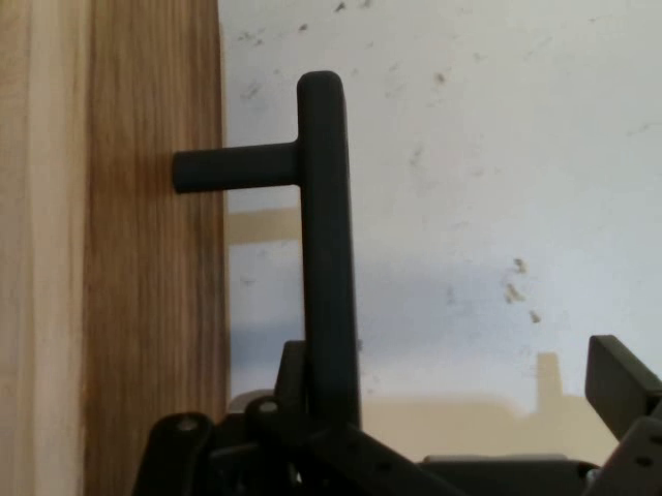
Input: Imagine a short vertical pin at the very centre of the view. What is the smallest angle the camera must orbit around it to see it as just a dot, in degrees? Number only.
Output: 14
